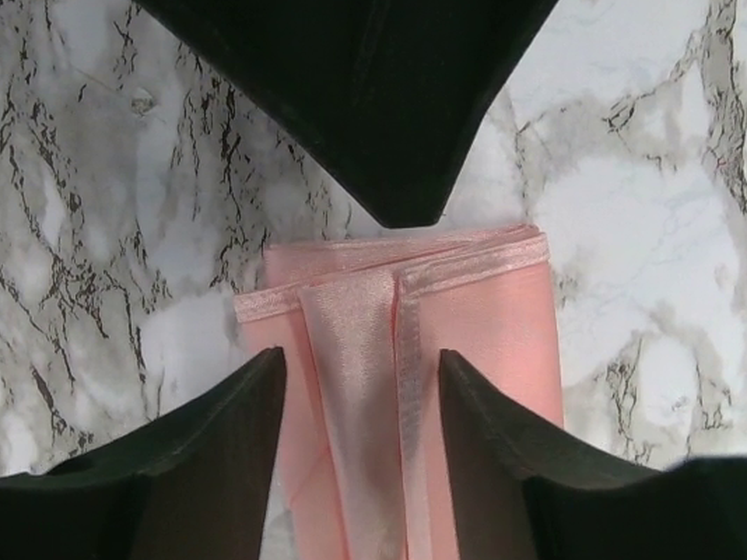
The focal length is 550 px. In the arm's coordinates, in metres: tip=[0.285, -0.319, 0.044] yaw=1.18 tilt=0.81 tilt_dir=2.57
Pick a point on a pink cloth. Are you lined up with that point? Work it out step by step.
Pink cloth: at (364, 314)
Going straight down, the gripper lands at: (357, 362)
Gap right in the image ≈ 0.001 m
Gap up in the image ≈ 0.013 m
Image right, in the arm's axes = (cos(yaw), sin(yaw)) = (cos(1.18), sin(1.18)) = (0.381, 0.925)
Image up, in the arm's axes = (-sin(yaw), cos(yaw)) = (-0.925, 0.381)
Move = gap right × image right + gap up × image up = 0.001 × (0.381, 0.925) + 0.013 × (-0.925, 0.381) = (-0.012, 0.006) m
New position = tip + move = (0.285, -0.319) + (-0.012, 0.006) = (0.273, -0.313) m
Distance to move = √((-0.012)² + 0.006²) = 0.013 m
Lined up (within 0.02 m)? 0.013 < 0.02, so yes
